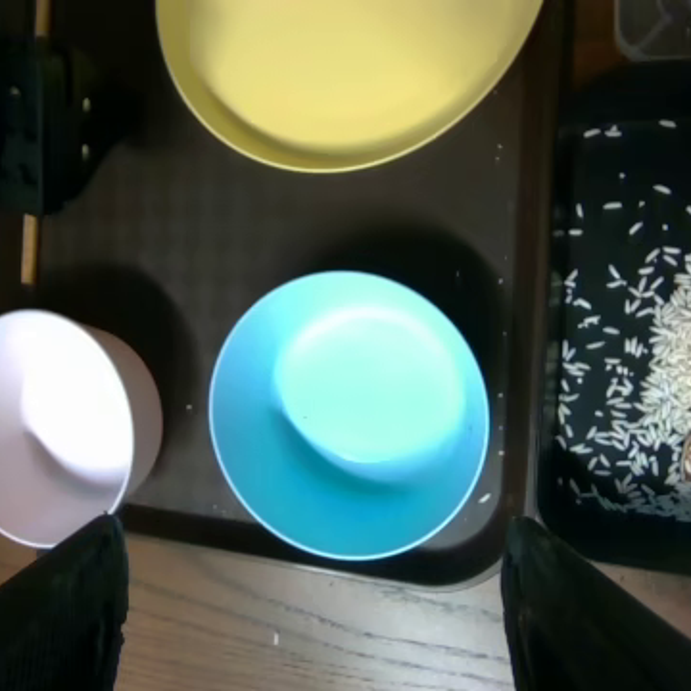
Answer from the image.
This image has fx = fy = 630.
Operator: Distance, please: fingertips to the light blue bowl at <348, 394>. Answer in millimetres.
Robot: 205 mm.
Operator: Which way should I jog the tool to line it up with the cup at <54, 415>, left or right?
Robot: Left.
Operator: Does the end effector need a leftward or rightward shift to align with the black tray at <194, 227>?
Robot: Left.
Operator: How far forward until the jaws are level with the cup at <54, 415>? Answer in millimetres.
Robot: 239 mm.
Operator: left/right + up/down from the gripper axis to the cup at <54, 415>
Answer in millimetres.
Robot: 149 mm left, then 118 mm down.
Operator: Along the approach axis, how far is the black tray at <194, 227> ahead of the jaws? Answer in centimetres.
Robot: 25.1 cm.
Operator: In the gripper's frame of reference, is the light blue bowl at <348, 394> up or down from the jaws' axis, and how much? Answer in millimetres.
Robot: 76 mm down.
